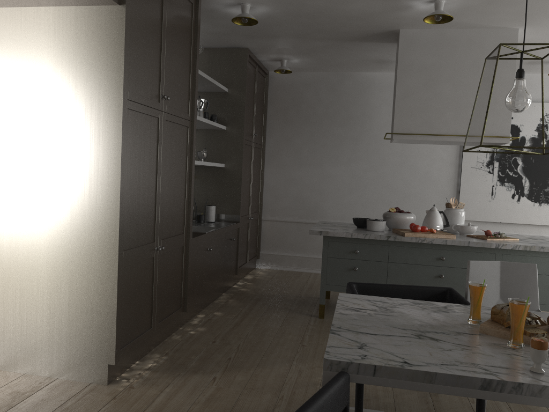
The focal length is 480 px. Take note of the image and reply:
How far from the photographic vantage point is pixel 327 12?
3560mm

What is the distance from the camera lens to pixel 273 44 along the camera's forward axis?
4.50 meters

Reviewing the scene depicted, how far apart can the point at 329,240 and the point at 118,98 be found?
6.69 feet

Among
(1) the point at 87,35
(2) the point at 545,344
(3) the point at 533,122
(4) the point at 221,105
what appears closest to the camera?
(2) the point at 545,344

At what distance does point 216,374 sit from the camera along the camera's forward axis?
8.78ft

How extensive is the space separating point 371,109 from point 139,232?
3600mm

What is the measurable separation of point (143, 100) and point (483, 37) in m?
2.73

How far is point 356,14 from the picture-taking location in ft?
11.7

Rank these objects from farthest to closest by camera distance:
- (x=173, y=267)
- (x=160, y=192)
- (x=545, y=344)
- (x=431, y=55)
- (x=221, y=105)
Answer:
(x=221, y=105), (x=431, y=55), (x=173, y=267), (x=160, y=192), (x=545, y=344)

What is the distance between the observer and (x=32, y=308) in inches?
99.8

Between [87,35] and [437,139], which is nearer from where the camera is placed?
[87,35]

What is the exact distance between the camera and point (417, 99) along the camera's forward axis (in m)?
3.88

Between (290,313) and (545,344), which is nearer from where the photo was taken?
(545,344)

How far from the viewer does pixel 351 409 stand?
2.30m

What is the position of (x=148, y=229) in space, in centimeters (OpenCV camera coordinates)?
(-75, 14, 282)

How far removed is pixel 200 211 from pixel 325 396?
147 inches

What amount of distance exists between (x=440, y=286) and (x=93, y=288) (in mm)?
2524

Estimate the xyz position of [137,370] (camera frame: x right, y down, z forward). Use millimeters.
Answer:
(-772, 926, 2679)

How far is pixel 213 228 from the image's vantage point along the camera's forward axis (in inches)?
167

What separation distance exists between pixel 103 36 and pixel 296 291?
308 centimetres

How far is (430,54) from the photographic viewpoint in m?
3.84

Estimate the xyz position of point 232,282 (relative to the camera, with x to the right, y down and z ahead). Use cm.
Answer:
(-42, 77, 478)

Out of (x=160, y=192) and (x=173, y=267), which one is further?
(x=173, y=267)
